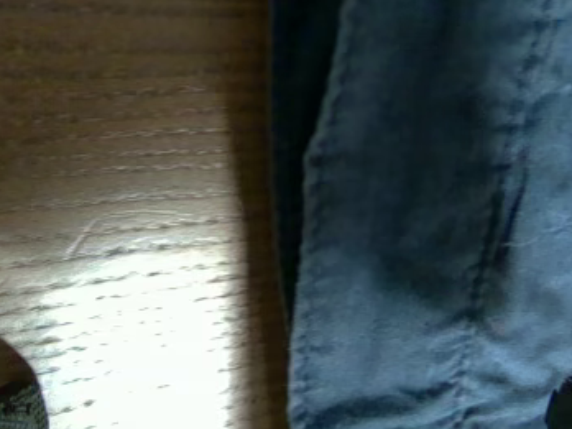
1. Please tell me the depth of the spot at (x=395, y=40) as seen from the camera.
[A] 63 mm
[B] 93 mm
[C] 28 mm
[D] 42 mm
B
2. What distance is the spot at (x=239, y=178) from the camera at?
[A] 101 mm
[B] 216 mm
A
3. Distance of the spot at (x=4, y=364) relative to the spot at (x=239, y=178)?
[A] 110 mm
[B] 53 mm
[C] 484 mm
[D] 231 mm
B
